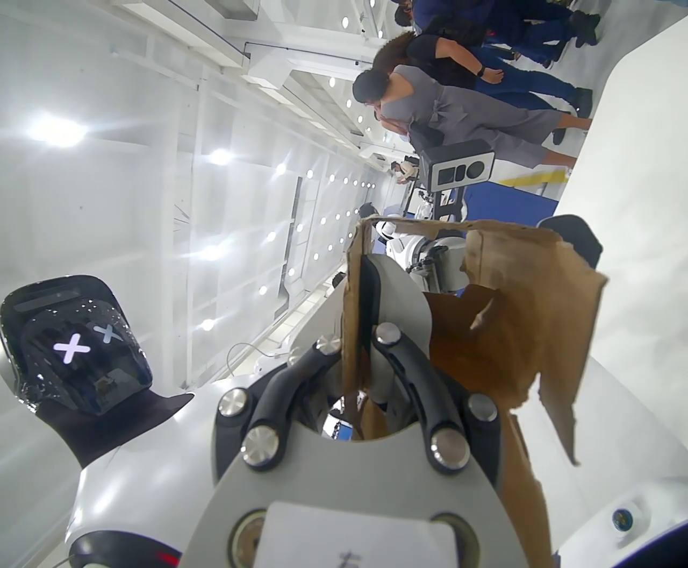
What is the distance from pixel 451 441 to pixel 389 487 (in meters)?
0.017

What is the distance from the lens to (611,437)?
1.086 feet

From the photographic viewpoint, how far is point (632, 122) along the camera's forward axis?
468 millimetres

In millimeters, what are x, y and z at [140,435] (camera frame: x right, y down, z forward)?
(-279, 213, 291)

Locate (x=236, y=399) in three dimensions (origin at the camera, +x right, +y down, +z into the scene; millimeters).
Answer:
(-35, 38, 70)

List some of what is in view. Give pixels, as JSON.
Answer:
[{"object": "carton", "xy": [516, 302]}]

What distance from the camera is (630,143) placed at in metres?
0.464

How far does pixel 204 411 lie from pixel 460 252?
0.372m

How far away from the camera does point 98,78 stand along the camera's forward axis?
224.9cm

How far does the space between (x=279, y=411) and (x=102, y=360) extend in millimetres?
438

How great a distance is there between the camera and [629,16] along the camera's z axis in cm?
140.4

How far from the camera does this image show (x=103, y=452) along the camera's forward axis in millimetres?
279

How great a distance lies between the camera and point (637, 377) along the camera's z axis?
32.4 cm

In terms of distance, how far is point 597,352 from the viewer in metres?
0.399

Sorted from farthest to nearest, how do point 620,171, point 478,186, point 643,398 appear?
point 478,186
point 620,171
point 643,398

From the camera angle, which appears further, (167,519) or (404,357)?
(167,519)

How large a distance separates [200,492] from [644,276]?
63.4 cm

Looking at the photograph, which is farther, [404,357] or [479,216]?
[479,216]
